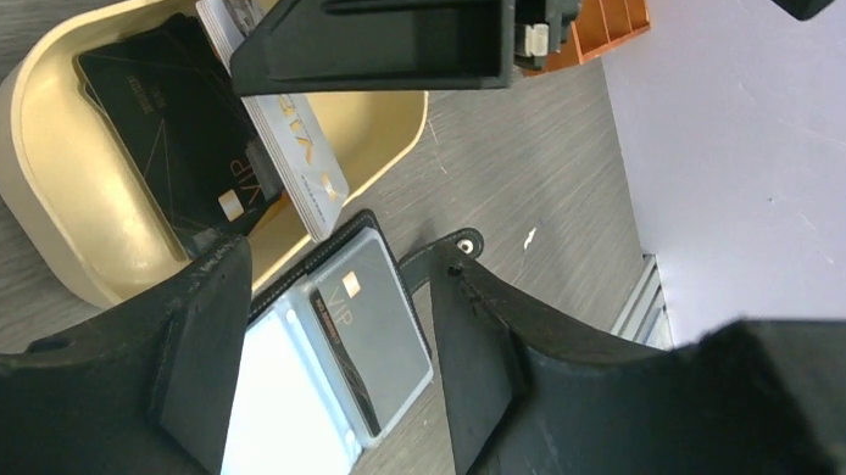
What's the remaining forward stroke to the tan tray at pixel x=68, y=183 in inches?
Around 1.3 in.

Gripper needs to go left or right to reach the tan tray at pixel x=68, y=183?
Left.

